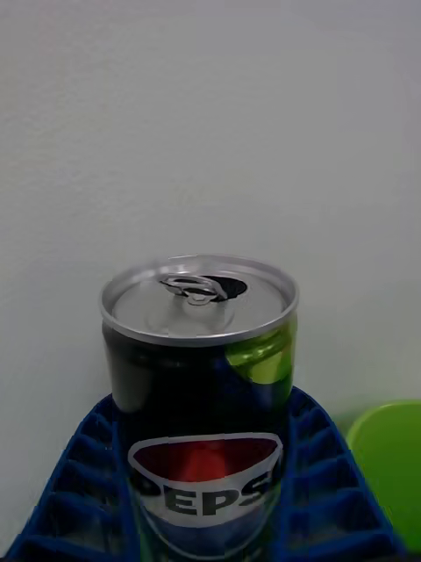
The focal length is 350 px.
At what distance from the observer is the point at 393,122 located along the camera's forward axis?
0.182 metres

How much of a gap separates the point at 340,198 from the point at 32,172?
154mm

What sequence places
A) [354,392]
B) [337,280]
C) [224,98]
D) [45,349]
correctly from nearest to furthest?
[224,98], [45,349], [337,280], [354,392]

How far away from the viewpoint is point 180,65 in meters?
0.142

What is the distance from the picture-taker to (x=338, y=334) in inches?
9.26

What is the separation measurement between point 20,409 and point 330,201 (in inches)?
8.02

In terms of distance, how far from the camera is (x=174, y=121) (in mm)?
150

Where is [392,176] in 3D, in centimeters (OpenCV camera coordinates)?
(10.5, -6.0, 19.6)

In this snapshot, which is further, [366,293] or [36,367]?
[366,293]

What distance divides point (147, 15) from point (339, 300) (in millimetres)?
182

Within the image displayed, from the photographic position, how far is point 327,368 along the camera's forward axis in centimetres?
24.7

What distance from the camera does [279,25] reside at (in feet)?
0.483

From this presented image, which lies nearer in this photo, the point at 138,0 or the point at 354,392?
the point at 138,0

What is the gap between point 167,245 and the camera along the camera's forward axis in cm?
17.2

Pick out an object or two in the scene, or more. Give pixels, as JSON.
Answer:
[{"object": "can", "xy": [202, 395]}]

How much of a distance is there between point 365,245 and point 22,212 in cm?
18.7

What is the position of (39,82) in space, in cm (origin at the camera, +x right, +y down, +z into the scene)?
(-6.5, -7.7, 13.1)

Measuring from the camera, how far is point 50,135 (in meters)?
0.139
